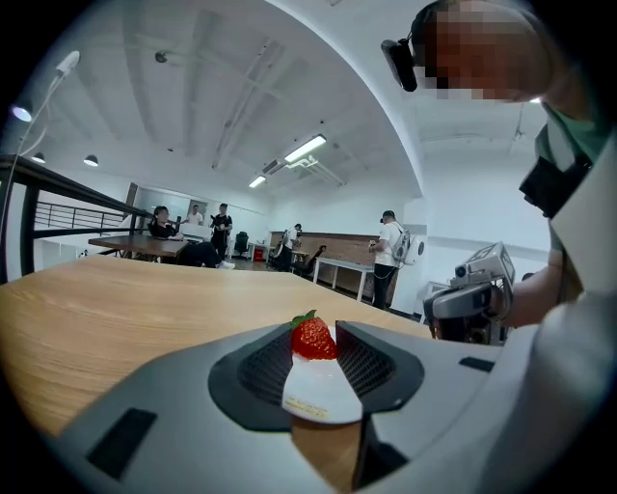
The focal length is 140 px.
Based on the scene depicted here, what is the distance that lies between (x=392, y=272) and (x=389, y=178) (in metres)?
2.19

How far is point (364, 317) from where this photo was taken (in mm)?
309

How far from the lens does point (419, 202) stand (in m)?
2.13

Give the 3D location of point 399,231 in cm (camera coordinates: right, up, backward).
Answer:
(121.8, 26.1, -181.5)

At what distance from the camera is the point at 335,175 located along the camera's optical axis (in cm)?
333.8

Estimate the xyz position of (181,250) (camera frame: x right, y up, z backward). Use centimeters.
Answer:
(-97.6, -0.2, -89.2)

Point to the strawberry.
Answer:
(314, 338)

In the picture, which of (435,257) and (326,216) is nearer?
(435,257)

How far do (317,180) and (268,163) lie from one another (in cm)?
168.4

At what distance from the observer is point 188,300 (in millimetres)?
221

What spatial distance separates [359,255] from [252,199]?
4.93m

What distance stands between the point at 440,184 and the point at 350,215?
2.04m

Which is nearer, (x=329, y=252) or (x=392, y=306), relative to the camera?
(x=392, y=306)

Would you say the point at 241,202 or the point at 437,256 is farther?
the point at 241,202

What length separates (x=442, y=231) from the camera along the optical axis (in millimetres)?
2000

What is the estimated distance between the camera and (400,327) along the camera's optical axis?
269mm

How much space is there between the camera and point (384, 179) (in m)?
2.89

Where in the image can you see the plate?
(320,390)

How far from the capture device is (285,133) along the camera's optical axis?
2.81 meters
